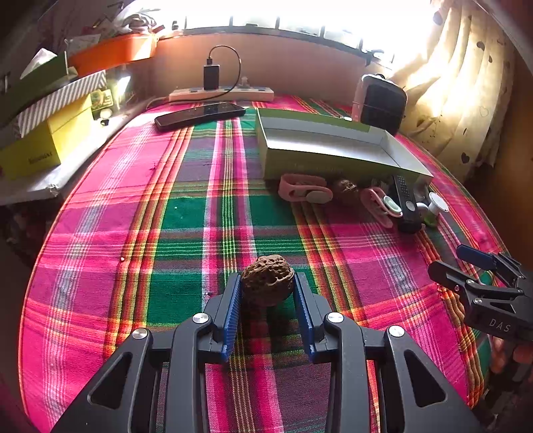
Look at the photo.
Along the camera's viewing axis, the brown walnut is 0.105 metres out.
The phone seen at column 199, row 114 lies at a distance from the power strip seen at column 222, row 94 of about 0.150 metres.
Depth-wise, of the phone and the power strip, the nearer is the phone.
